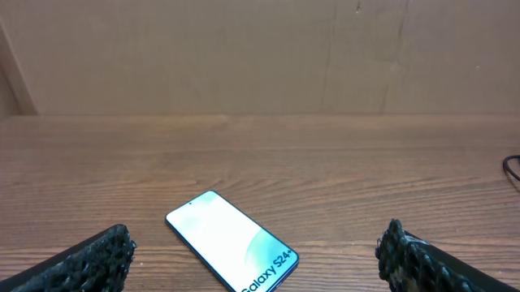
If you want to line up with the phone at <248, 258>, is it a left or a right move? Answer: left
How far must the jaws travel forward to reach the level of the phone at <248, 258> in inches? Just the number. Answer: 4.8
